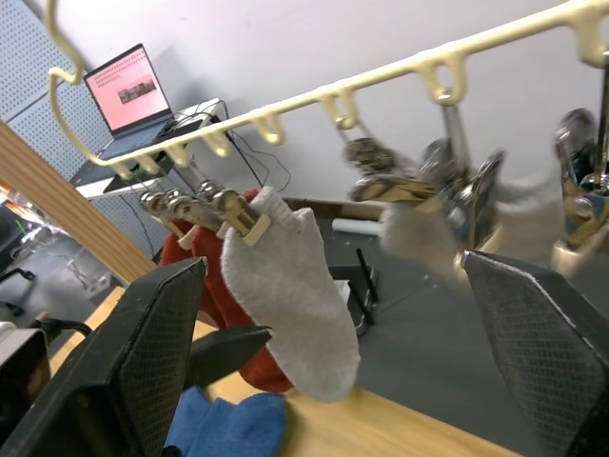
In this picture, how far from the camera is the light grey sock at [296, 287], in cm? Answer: 26.8 cm from the camera.
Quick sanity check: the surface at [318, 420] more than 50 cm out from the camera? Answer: No.
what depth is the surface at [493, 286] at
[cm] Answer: I'd estimate 8.9 cm.
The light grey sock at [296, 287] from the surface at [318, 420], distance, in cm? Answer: Roughly 13.9 cm in a straight line.
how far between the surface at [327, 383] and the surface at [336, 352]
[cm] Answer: Straight line: 2.5 cm.
